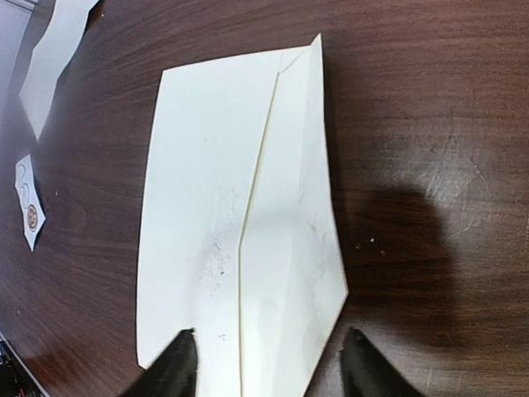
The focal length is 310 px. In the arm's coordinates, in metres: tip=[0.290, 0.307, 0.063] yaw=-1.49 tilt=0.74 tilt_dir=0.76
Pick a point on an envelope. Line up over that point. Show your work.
Envelope: at (240, 266)
Where the gripper would land: (324, 310)
Offset right in the image ≈ -0.047 m
Offset up in the image ≈ 0.019 m
Image right, in the arm's axes = (cos(yaw), sin(yaw)) = (cos(-1.49), sin(-1.49)) = (0.081, -0.997)
Image up, in the arm's axes = (-sin(yaw), cos(yaw)) = (0.997, 0.081)
Move = offset right * image right + offset up * image up = -0.047 * (0.081, -0.997) + 0.019 * (0.997, 0.081) = (0.015, 0.048) m
New position = tip + move = (0.290, 0.307) + (0.015, 0.048) = (0.305, 0.355) m
Distance to move = sqrt(0.015^2 + 0.048^2) = 0.050 m
Lined up before the move (within 0.02 m)? 0.050 >= 0.02, so no
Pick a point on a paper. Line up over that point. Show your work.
Paper: at (33, 215)
Where the gripper would land: (324, 310)
Offset right in the image ≈ -0.342 m
Offset up in the image ≈ 0.049 m
Image right, in the arm's axes = (cos(yaw), sin(yaw)) = (cos(-1.49), sin(-1.49)) = (0.081, -0.997)
Image up, in the arm's axes = (-sin(yaw), cos(yaw)) = (0.997, 0.081)
Move = offset right * image right + offset up * image up = -0.342 * (0.081, -0.997) + 0.049 * (0.997, 0.081) = (0.021, 0.345) m
New position = tip + move = (0.290, 0.307) + (0.021, 0.345) = (0.311, 0.652) m
Distance to move = sqrt(0.021^2 + 0.345^2) = 0.346 m
Lined up before the move (within 0.02 m)? 0.346 >= 0.02, so no
